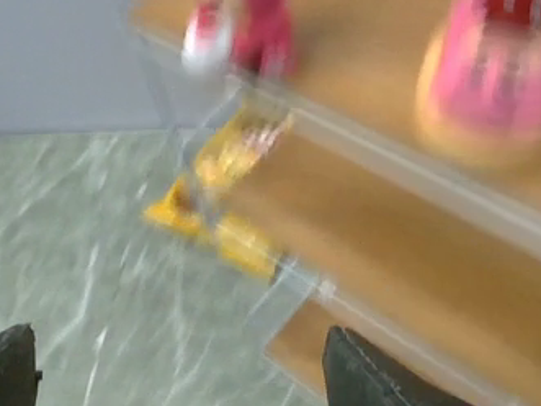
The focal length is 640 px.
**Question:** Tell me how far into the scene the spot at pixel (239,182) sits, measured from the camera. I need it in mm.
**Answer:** 442 millimetres.

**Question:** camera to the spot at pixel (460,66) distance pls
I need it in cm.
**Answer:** 21.1 centimetres.

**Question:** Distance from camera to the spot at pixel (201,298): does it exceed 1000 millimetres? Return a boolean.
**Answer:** False

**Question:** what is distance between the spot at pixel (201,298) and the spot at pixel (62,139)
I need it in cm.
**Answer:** 32.8 centimetres.

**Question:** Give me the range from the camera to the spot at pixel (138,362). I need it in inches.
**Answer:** 25.5 inches.

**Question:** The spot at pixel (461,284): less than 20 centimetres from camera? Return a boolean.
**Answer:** False

